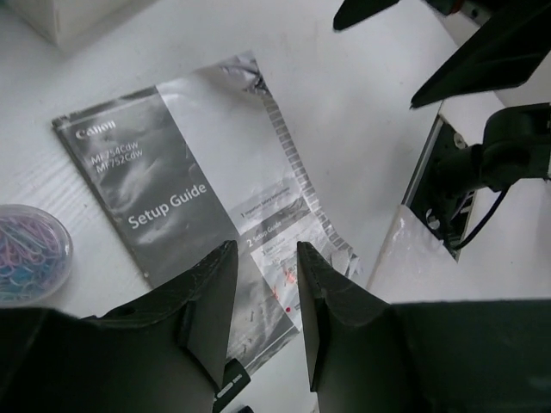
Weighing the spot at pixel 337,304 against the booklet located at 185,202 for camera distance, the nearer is the spot at pixel 337,304.
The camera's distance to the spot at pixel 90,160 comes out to 26.1 centimetres.
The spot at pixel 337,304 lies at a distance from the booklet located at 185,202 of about 23.4 centimetres.
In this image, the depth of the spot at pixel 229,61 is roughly 31.1 centimetres.
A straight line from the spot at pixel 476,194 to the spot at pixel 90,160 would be 55.4 centimetres long.
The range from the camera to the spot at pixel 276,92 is 38.3 centimetres.
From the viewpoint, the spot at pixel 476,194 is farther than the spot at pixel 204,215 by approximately 25.4 centimetres.
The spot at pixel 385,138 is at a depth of 46.5 centimetres.
